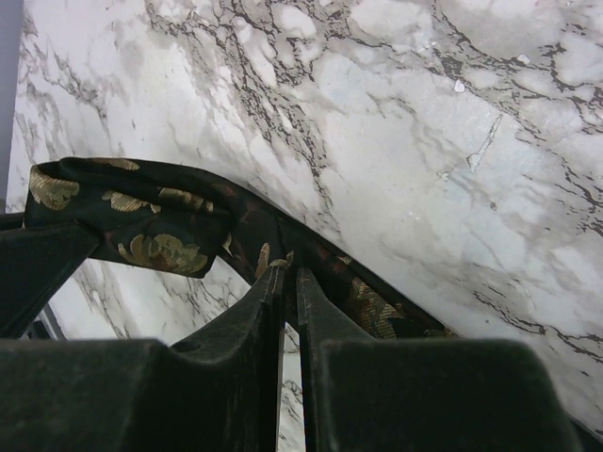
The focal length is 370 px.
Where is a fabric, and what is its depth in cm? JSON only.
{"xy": [164, 217], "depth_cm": 14.9}
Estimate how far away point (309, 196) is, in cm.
15.3
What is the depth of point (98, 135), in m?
0.264
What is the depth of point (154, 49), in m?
0.210
